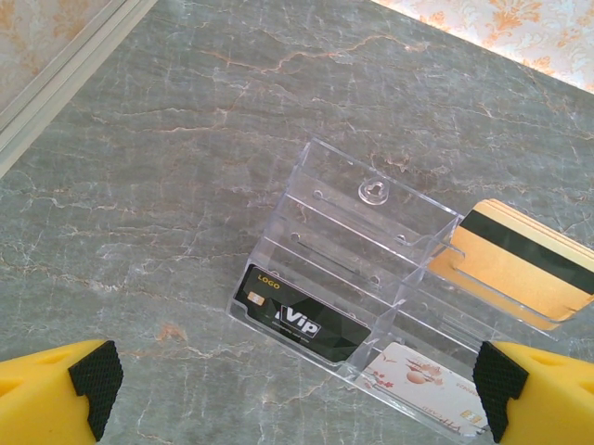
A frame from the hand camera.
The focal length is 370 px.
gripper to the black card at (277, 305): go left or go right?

left

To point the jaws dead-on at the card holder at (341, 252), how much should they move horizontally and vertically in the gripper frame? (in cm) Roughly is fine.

It's 3 centimeters to the right and 7 centimeters down.

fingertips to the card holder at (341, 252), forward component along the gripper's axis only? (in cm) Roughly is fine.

17 centimeters.

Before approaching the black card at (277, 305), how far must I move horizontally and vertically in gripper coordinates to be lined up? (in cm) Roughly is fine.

Aligning the claw with the black card at (277, 305) in the gripper's frame takes 1 centimeter to the left and 9 centimeters down.

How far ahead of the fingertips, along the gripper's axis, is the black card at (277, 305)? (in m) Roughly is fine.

About 0.13 meters along the axis.

